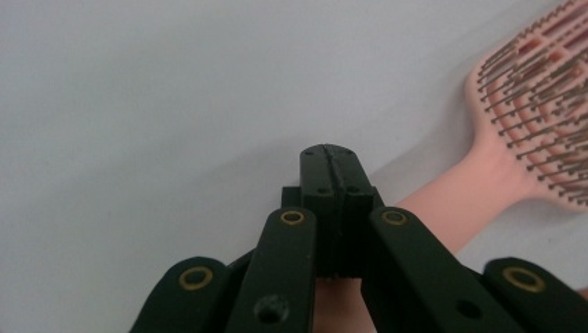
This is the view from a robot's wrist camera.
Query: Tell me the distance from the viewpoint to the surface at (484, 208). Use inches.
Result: The surface at (484, 208) appears at a camera distance of 5.0 inches.
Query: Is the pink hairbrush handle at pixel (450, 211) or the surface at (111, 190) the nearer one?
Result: Between the pink hairbrush handle at pixel (450, 211) and the surface at (111, 190), the one more in the foreground is the pink hairbrush handle at pixel (450, 211).
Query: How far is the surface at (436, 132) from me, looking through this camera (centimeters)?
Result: Looking through the camera, the surface at (436, 132) is about 15.8 centimeters away.
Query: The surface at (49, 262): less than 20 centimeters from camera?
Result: yes
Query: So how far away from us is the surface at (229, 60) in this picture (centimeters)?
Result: In this image, the depth of the surface at (229, 60) is roughly 16.2 centimeters.
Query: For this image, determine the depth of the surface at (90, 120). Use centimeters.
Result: The estimated depth of the surface at (90, 120) from the camera is 15.5 centimeters.
